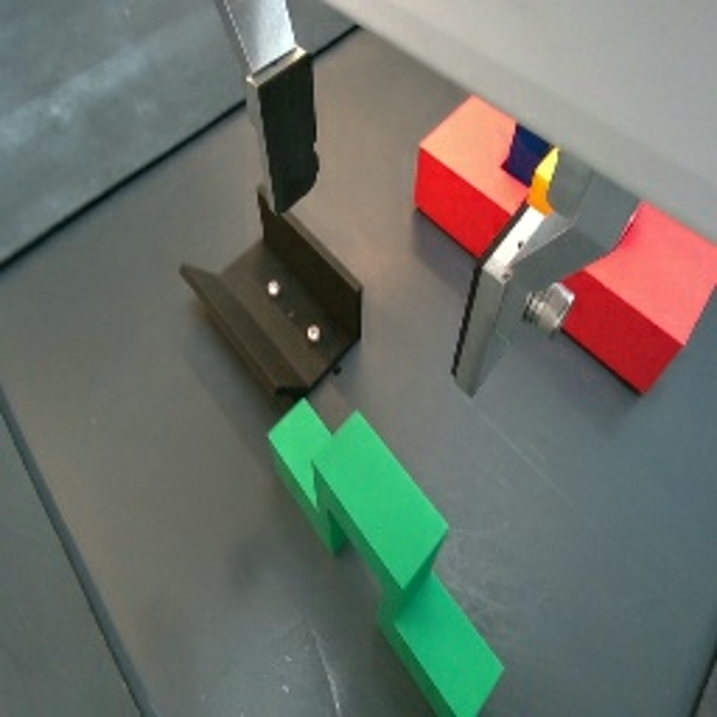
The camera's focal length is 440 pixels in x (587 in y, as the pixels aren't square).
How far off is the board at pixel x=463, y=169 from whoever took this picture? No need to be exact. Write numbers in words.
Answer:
Thirty-seven centimetres
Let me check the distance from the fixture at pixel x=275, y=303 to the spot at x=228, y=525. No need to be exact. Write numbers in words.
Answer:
Fourteen centimetres
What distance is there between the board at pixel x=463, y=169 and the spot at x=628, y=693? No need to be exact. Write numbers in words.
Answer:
Thirty centimetres
